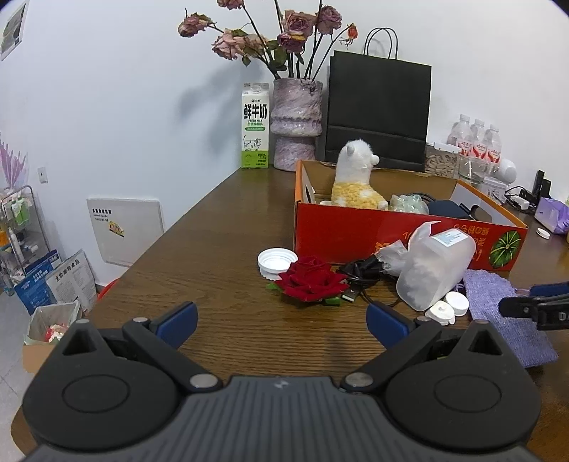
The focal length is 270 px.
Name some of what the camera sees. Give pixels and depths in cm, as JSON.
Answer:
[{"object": "milk carton", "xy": [254, 130], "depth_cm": 65.0}, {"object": "white lid", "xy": [277, 261], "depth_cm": 26.9}, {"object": "black paper bag", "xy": [377, 110], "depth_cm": 57.0}]

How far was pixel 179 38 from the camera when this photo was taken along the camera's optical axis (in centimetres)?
62.4

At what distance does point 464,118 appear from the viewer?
583 millimetres

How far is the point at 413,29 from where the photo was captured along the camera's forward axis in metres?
0.518

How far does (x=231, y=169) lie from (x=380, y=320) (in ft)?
2.518

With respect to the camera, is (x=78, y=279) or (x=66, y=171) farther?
(x=78, y=279)

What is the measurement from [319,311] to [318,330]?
2.3cm

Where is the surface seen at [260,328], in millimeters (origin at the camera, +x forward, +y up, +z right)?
(213, -76, -19)

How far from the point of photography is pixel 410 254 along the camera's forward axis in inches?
8.94

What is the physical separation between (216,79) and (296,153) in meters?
0.356

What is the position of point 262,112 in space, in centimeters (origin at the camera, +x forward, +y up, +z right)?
(63.1, 32.1, -5.3)

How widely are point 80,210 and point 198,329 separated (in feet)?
3.960

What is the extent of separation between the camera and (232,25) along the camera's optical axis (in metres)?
0.595

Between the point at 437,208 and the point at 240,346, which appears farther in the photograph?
the point at 437,208

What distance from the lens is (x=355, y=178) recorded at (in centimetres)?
37.3

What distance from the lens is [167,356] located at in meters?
0.069

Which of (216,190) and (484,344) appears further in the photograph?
(216,190)

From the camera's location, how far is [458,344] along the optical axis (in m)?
0.070
